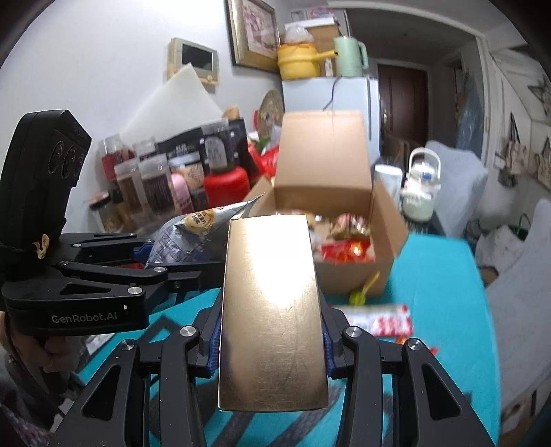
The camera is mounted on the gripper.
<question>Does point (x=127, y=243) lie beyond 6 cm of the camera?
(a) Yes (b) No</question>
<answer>a</answer>
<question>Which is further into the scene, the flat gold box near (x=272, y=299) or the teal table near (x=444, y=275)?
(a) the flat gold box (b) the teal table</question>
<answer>b</answer>
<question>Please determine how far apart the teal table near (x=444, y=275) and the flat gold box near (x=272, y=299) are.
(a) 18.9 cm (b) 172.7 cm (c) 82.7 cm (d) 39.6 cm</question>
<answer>d</answer>
